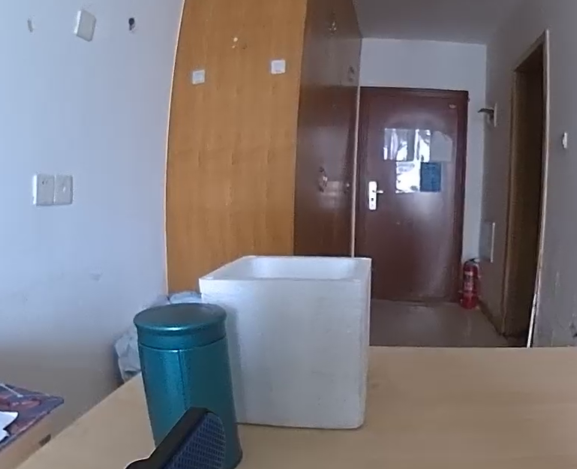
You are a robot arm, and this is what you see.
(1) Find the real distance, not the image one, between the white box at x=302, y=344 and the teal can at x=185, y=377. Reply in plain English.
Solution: The estimated distance from the teal can at x=185, y=377 to the white box at x=302, y=344 is 0.14 m.
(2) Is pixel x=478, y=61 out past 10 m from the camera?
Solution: No.
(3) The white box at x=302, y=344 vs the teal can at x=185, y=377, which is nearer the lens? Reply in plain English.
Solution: Out of the white box at x=302, y=344 and the teal can at x=185, y=377, closest to the camera is the teal can.
